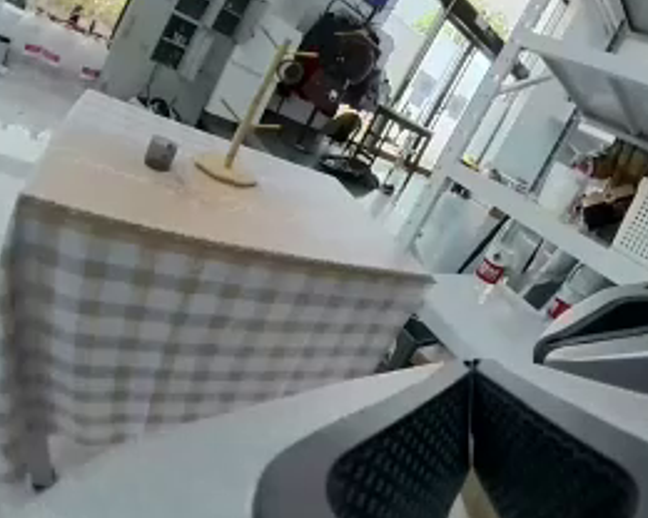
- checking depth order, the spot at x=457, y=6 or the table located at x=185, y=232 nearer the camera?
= table located at x=185, y=232
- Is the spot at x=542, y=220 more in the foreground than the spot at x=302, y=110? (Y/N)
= Y
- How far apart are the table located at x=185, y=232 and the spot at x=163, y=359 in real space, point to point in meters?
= 0.27
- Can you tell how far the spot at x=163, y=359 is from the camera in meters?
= 0.75
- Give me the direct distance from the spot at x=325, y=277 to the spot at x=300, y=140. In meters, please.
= 3.28
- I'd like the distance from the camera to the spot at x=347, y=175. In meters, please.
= 3.55
